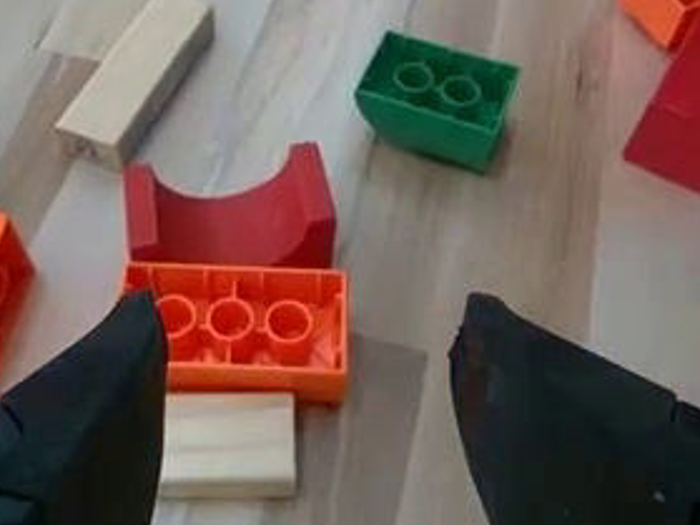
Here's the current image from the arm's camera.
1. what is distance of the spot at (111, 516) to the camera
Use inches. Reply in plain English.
Looks like 3.0 in.
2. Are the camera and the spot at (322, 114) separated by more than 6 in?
yes
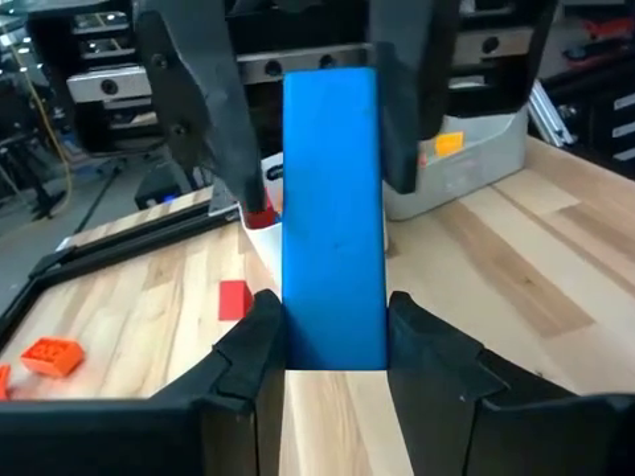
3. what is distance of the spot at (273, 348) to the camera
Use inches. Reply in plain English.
Looks like 3.0 in.
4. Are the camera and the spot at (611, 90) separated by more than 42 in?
no
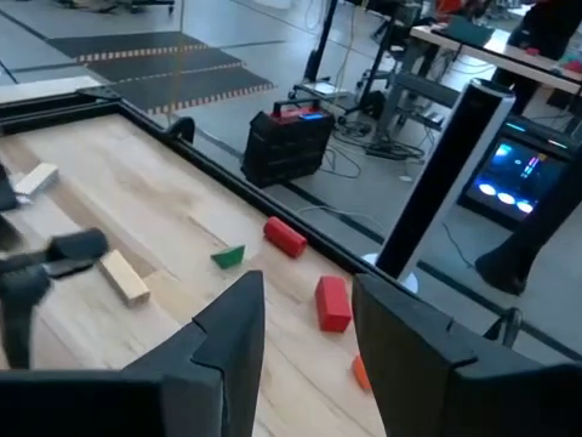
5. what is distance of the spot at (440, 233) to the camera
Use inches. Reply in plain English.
Looks like 89.8 in.
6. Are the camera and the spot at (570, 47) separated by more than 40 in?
yes
